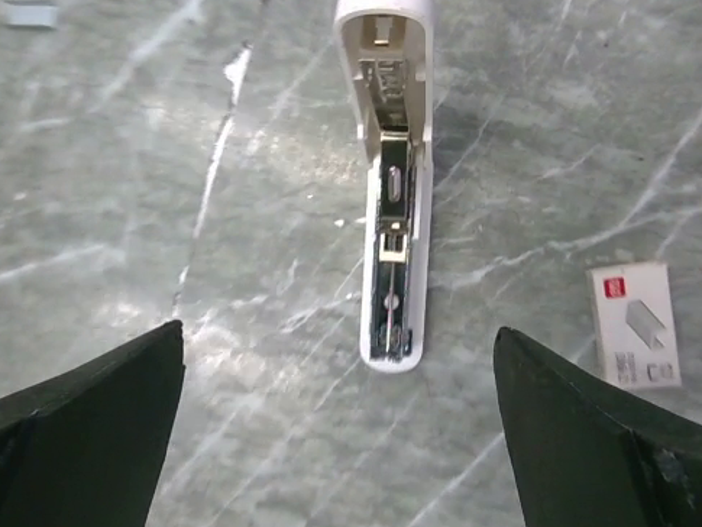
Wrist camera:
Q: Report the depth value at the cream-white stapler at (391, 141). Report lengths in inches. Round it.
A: The cream-white stapler at (391, 141) sits about 9 in away.
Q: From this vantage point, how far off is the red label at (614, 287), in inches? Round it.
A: The depth is 10 in.
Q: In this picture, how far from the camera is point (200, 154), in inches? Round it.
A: 11 in from the camera.
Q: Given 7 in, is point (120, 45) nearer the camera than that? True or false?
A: False
